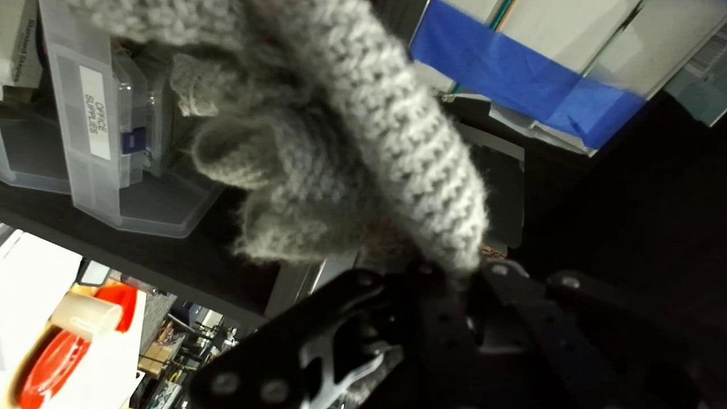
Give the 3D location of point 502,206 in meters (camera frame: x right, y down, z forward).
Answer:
(0.176, 0.002, 0.531)

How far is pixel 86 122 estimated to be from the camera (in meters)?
0.355

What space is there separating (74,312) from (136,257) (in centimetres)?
69.6

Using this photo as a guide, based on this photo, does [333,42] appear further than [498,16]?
No

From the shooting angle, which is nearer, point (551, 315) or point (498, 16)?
point (551, 315)

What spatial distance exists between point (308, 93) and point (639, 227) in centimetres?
54.3

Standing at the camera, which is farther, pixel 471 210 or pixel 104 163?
pixel 104 163

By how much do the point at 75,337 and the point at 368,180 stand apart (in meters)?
1.256

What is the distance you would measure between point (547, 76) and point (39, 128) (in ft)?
1.678

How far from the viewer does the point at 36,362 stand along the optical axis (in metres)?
0.963

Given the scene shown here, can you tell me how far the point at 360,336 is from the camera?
0.121 meters

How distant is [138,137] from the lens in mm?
375

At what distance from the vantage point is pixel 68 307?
948mm

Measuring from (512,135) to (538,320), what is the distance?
573 mm

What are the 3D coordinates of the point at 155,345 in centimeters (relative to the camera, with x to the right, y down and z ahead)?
(-227.2, 154.3, 455.4)

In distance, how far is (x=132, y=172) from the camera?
401 millimetres

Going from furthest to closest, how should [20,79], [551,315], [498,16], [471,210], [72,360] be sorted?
1. [72,360]
2. [20,79]
3. [498,16]
4. [471,210]
5. [551,315]

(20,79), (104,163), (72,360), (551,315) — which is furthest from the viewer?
(72,360)

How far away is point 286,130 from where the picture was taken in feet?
0.409

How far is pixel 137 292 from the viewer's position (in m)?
1.241

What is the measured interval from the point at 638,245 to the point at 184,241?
54.2 cm

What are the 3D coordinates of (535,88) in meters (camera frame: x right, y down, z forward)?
(0.130, -0.088, 0.317)

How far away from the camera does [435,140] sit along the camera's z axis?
4.62 inches
